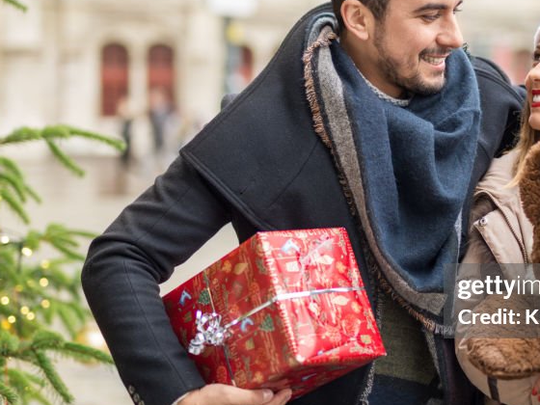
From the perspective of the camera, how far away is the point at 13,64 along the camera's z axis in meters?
28.9

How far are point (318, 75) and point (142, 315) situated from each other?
58 centimetres

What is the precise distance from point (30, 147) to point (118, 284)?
83.5 ft

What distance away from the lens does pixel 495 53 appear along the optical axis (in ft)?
88.3

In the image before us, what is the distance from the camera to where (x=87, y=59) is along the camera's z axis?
29.4m

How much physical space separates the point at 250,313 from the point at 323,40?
62 centimetres

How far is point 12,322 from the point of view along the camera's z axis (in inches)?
140

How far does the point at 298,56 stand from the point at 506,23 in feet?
94.2

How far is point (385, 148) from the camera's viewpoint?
202 cm

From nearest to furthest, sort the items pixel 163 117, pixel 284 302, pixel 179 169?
pixel 284 302 < pixel 179 169 < pixel 163 117

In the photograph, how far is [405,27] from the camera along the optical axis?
2.09 m

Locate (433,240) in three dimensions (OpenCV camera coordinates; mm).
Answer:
(314, 73, 2019)

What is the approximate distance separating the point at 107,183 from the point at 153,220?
18103 millimetres

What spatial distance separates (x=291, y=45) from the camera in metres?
2.17

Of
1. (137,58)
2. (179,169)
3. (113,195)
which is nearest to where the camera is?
(179,169)

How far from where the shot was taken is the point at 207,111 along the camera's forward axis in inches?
1152

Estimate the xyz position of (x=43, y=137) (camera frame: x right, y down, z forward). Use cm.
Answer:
(-72, -21, 343)

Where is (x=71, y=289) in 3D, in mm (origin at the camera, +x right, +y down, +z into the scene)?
(-724, 319, 3944)

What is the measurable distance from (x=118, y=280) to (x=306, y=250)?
39cm

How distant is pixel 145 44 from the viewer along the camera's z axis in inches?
1167

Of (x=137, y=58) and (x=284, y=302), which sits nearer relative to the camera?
(x=284, y=302)

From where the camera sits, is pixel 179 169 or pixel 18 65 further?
pixel 18 65

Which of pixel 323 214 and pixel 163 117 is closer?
pixel 323 214
